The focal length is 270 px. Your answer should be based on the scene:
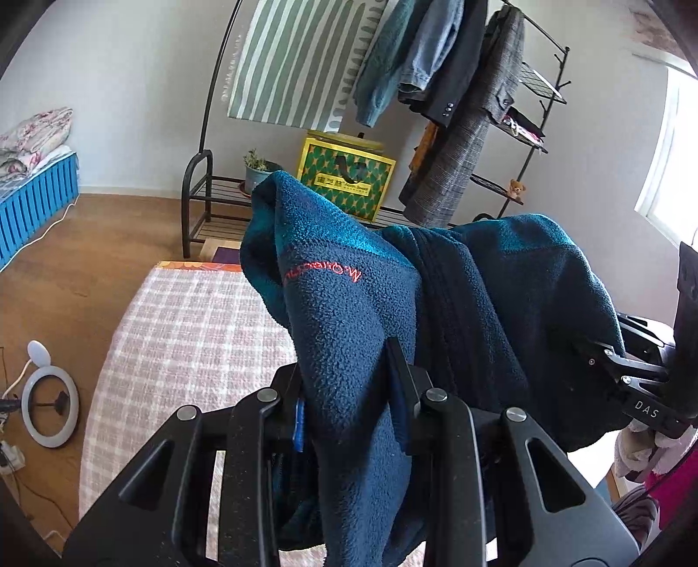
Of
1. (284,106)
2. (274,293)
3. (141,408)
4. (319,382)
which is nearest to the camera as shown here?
(319,382)

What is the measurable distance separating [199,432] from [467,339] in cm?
14.2

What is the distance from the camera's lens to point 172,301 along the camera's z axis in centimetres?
41.7

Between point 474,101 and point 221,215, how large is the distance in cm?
117.8

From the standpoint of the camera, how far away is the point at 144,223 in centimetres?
98.8

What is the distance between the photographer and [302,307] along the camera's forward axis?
98 millimetres

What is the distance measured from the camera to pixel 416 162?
3.082 feet

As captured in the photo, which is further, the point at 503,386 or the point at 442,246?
the point at 442,246

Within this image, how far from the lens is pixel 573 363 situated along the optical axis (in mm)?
127

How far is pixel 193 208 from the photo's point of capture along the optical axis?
1.15 m

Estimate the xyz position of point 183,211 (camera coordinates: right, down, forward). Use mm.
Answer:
(-602, -238, 809)

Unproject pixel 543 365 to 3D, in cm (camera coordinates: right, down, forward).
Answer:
(12.8, 5.8, 14.0)

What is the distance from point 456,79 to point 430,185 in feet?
1.30

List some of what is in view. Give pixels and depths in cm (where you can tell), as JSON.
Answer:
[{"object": "yellow box", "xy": [345, 179], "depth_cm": 92.3}, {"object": "ring light", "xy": [48, 406]}, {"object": "black clothes rack", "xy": [564, 67]}, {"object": "potted plant", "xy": [258, 170], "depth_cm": 88.8}, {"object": "blue slatted bench", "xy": [35, 196]}, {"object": "dark blue fleece jacket", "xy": [349, 314], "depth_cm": 10.4}]

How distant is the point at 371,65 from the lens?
0.59 metres

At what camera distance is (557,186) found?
3.885 feet

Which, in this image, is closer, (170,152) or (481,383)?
(481,383)

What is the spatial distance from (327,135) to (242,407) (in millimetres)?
1001
